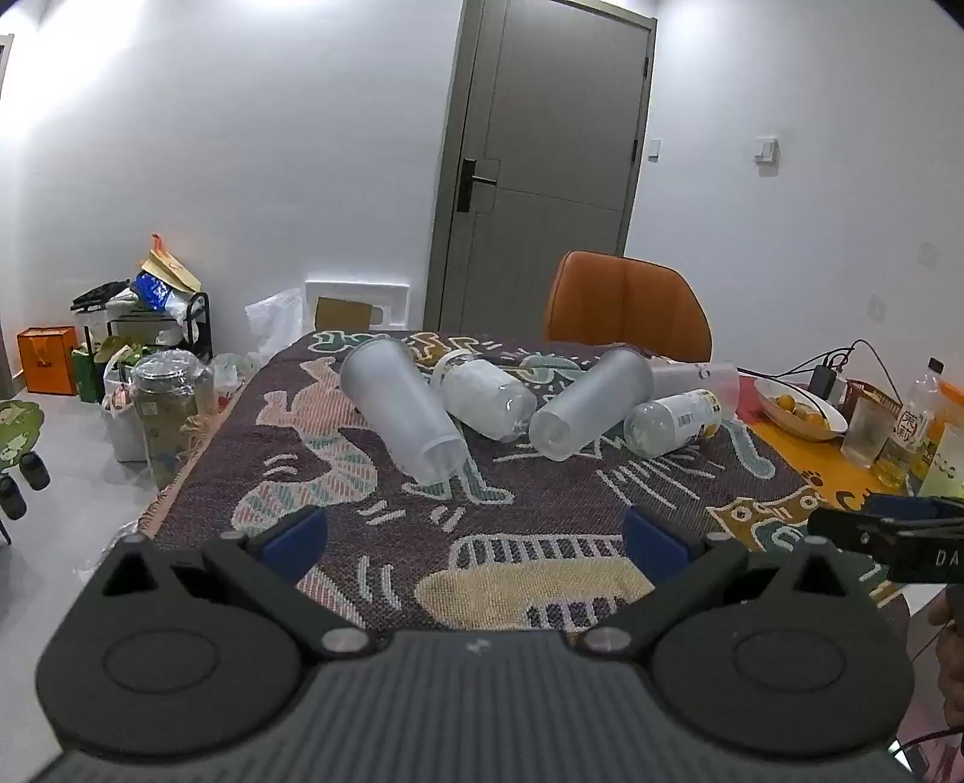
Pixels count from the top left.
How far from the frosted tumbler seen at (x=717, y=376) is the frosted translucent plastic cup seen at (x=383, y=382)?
Approximately 42.8 cm
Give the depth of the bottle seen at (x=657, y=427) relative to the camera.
Approximately 44.9 cm
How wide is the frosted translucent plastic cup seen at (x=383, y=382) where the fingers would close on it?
Approximately 6.7 cm
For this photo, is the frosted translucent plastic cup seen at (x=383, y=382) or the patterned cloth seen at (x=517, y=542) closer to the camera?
The patterned cloth
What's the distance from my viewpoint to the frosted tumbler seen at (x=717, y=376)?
Approximately 53.8 cm
